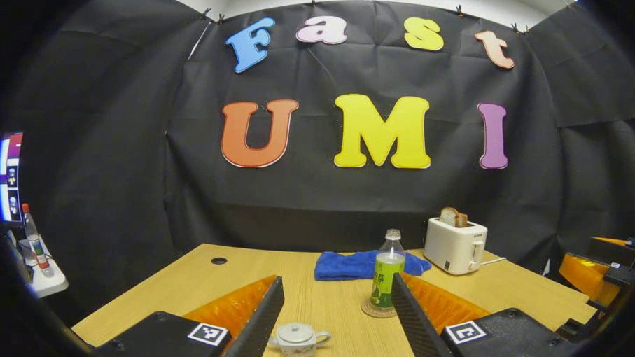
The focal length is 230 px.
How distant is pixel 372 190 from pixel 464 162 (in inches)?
14.25

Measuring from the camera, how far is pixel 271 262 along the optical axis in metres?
0.653

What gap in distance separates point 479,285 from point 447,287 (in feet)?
0.321

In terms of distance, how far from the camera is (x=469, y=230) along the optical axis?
0.471 meters

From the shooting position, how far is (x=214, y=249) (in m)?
0.719

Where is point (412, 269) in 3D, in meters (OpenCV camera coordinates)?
(0.256, 0.280, 0.523)

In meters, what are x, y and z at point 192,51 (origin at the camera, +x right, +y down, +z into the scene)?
(-0.671, -0.756, 0.852)

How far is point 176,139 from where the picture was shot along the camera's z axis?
31.36 inches

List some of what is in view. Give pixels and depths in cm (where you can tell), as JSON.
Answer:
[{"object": "round coaster", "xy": [379, 312], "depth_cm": 36.3}, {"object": "clear water bottle", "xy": [386, 274]}, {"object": "small white teapot", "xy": [298, 339], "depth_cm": 22.6}]

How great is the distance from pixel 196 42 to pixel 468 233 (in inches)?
59.40

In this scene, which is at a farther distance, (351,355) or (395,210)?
(395,210)

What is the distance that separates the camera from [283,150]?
0.783m

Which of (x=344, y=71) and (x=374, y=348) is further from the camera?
(x=344, y=71)

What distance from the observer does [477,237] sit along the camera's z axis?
0.455 meters

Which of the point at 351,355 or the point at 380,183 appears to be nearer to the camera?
the point at 351,355

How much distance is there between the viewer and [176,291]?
389mm

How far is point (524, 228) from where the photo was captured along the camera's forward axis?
0.588 metres

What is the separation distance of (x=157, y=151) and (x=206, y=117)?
26.6 centimetres
